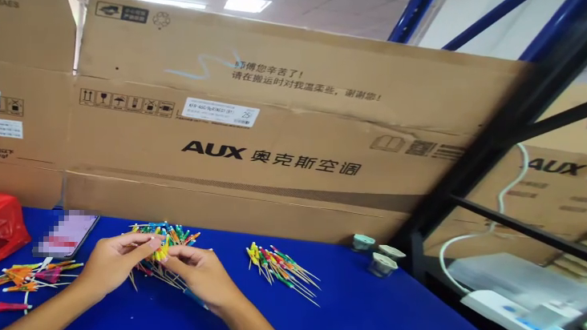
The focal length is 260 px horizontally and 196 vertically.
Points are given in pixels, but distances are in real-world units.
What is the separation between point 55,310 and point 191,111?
0.447 meters

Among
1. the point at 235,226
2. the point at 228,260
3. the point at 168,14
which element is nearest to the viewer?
the point at 168,14

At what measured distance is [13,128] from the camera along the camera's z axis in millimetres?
322

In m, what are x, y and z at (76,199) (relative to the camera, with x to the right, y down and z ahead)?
(-0.464, 0.117, 0.456)

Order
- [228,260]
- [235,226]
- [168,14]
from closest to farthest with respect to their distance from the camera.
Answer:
[168,14]
[228,260]
[235,226]

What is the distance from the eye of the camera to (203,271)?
36.3 centimetres

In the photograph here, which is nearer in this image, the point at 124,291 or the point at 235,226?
the point at 124,291

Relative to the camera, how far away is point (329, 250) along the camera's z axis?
737mm

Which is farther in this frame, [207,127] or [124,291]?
[207,127]

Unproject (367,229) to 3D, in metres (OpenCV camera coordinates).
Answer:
(0.152, 0.205, 0.801)

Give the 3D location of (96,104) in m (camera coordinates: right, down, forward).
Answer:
(-0.336, -0.150, 0.374)

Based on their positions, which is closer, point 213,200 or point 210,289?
point 210,289

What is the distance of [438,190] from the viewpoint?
31.73 inches

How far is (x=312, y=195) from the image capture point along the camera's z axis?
2.228ft

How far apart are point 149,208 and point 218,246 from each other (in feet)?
0.613

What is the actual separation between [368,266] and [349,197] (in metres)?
0.198

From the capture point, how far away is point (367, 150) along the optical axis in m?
0.683

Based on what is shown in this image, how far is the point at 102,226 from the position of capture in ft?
1.530

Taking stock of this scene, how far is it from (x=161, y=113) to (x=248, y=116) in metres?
0.172

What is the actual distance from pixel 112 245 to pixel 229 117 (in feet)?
1.192

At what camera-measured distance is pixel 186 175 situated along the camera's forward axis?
0.523 metres

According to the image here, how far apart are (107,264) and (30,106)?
400mm

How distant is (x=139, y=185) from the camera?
49.4cm
